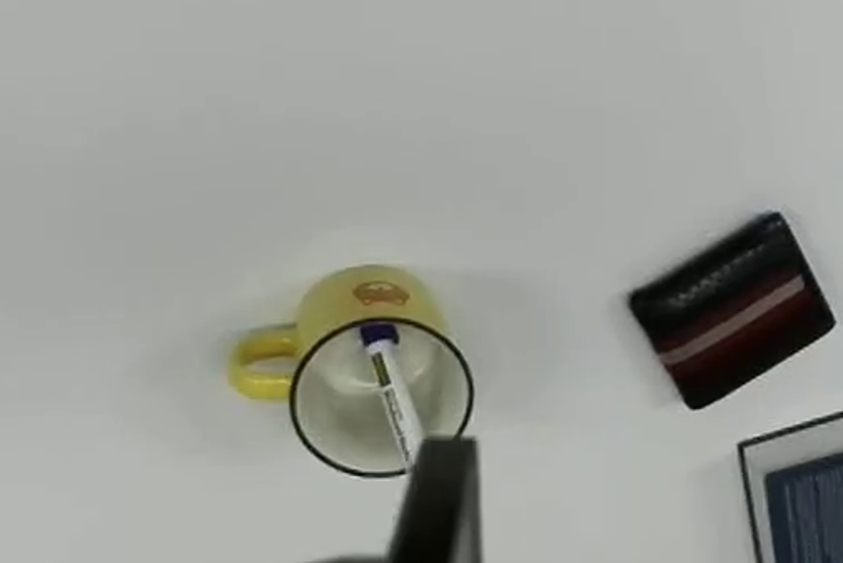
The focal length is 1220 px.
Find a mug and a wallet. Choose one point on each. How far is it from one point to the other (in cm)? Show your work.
Mug: pixel (338, 411), depth ≈ 69.1 cm
Wallet: pixel (731, 311), depth ≈ 74.2 cm
Gap in the image plane ≈ 23.6 cm
Depth gap = 74.2 - 69.1 = 5.1 cm
Straight-line distance = √(gap in the image plane² + depth gap²) = √(23.6² + 5.1²) = 24.1 cm
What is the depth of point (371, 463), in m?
0.662
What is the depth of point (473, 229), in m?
0.702
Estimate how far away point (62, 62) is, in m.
0.612
